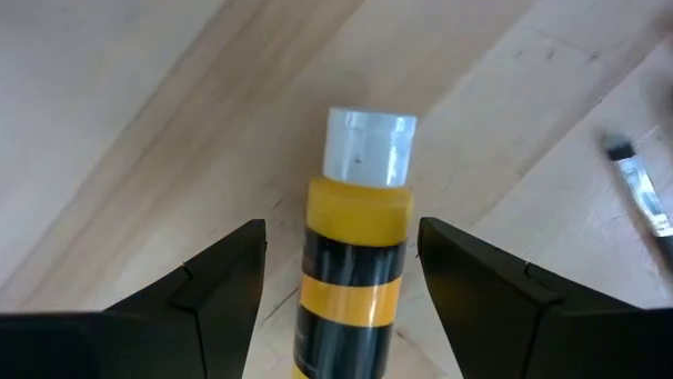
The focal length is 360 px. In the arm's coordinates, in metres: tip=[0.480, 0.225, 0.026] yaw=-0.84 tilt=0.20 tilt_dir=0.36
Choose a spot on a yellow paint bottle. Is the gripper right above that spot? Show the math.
Yellow paint bottle: pixel (358, 261)
Spot straight below the gripper: (349, 239)
Offset right in the picture ≈ 0.002 m
Offset up in the picture ≈ -0.004 m
Picture right, in the arm's axes = (cos(yaw), sin(yaw)) = (cos(-0.84), sin(-0.84)) = (0.667, -0.745)
Picture up, in the arm's axes = (-sin(yaw), cos(yaw)) = (0.745, 0.667)
Move = offset right · picture right + offset up · picture up = 0.002 · (0.667, -0.745) + (-0.004) · (0.745, 0.667) = (-0.002, -0.004) m
Target = tip + move = (0.480, 0.225) + (-0.002, -0.004) = (0.478, 0.221) m
Length of the move = √((-0.002)² + (-0.004)²) = 0.004 m
Lined up (within 0.02 m)? 0.004 < 0.02, so yes
